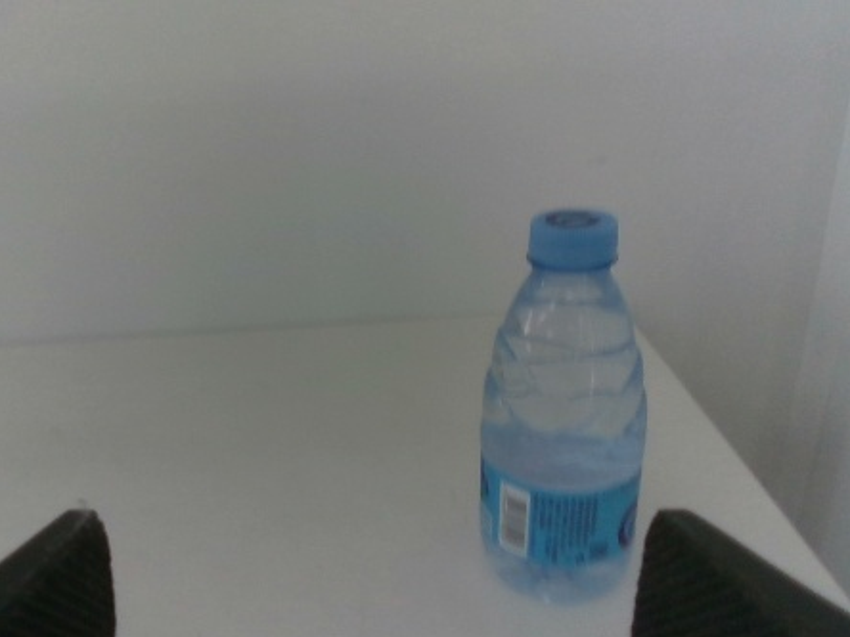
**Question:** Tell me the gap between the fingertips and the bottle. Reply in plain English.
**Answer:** It measures 23.2 centimeters.

